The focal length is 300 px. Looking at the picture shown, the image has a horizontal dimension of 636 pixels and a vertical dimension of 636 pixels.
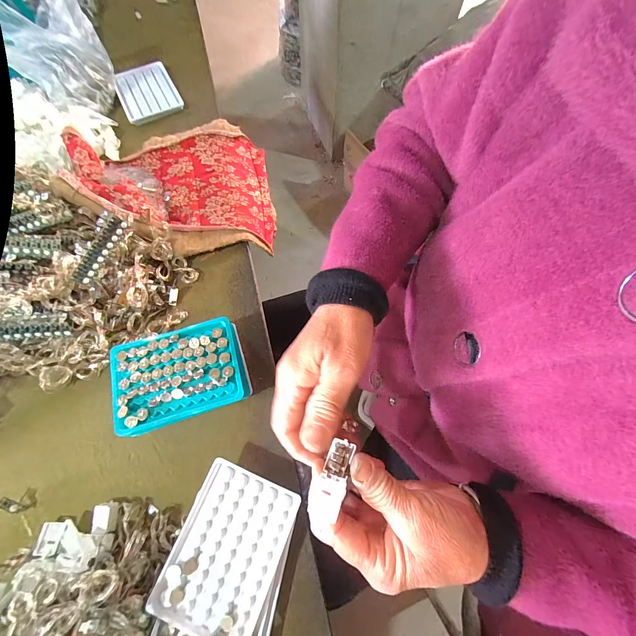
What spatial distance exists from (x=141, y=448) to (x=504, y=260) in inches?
15.53

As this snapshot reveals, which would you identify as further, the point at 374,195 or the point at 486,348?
the point at 374,195

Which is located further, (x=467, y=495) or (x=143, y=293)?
(x=143, y=293)

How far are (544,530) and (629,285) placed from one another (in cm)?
18.2

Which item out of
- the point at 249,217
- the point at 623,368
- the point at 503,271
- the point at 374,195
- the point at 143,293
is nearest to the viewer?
the point at 623,368

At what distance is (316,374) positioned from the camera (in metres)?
0.22

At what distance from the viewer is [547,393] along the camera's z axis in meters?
0.20

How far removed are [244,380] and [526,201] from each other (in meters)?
0.28

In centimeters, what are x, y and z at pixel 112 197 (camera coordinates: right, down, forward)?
(-27.1, -15.9, 39.5)

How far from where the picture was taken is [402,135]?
28.4cm

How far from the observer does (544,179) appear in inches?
6.94

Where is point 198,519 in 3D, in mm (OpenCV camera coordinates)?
(-114, 192, 286)

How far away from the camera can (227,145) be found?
489 mm

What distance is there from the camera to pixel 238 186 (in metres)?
0.46

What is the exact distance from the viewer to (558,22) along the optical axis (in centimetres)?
16.5

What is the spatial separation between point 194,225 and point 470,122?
1.148ft

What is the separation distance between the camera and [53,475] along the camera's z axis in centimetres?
32.8

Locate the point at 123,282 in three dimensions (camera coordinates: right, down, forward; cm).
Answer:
(-23.7, -4.4, 36.6)

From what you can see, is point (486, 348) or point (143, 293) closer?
point (486, 348)

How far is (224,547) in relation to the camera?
27.9 cm

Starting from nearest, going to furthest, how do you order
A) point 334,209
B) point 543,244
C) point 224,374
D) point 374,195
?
1. point 543,244
2. point 374,195
3. point 224,374
4. point 334,209

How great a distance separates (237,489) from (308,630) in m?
0.14

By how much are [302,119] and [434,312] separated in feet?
5.66
